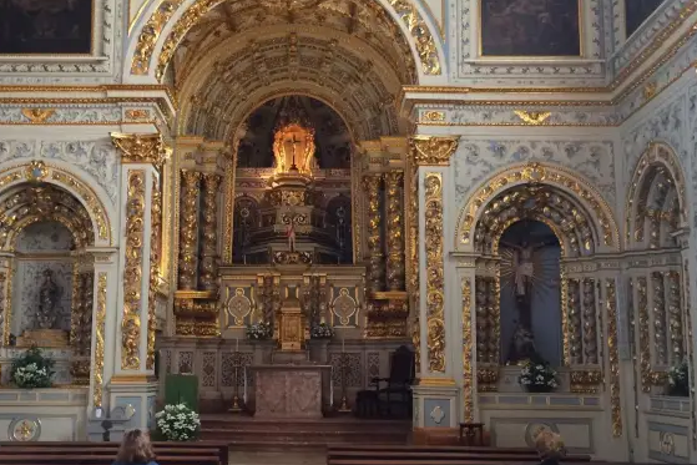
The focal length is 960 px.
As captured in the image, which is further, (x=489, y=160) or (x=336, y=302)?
(x=336, y=302)

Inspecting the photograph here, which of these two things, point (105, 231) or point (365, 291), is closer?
point (105, 231)

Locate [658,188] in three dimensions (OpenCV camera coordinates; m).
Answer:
(5.58, -0.79, 17.60)

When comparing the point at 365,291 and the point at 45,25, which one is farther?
the point at 365,291

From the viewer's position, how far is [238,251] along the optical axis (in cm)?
2732

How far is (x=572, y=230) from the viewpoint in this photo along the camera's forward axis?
64.6 ft

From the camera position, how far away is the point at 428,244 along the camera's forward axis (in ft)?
62.4

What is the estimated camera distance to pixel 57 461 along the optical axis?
11278mm

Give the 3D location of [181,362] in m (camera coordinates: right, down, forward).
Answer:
(-4.30, 3.34, 24.67)

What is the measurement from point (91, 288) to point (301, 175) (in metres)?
9.19

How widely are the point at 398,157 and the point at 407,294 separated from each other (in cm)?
385

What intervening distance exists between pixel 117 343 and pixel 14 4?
283 inches

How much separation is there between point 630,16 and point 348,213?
37.1ft

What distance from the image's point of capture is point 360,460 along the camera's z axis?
1149 centimetres

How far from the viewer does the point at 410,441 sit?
19.1 m

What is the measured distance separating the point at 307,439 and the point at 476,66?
27.9 feet

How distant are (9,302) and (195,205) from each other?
723 centimetres

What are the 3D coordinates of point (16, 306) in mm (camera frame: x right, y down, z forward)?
(-6887, 1530, 19717)

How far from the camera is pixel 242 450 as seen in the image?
19.6 metres

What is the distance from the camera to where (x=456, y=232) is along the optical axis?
19.1 metres

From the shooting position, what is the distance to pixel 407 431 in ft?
68.2
